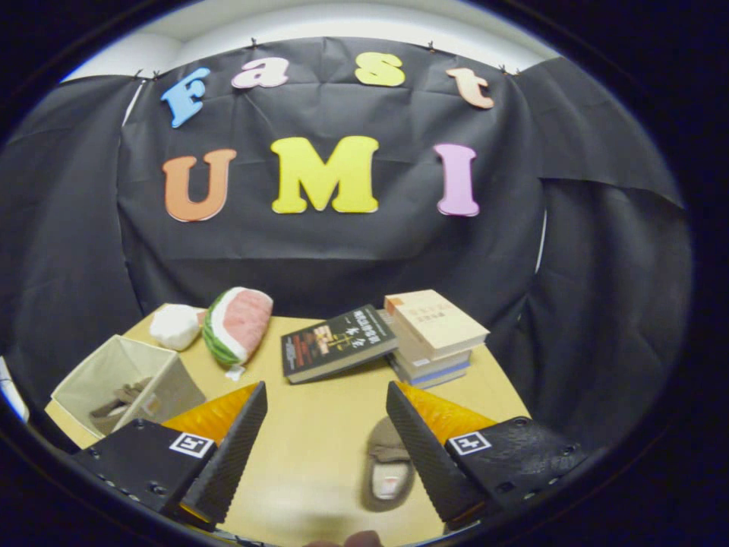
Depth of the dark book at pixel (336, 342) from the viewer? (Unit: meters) 0.533
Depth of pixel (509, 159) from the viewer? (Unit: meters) 0.743
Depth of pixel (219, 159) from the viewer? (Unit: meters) 0.681
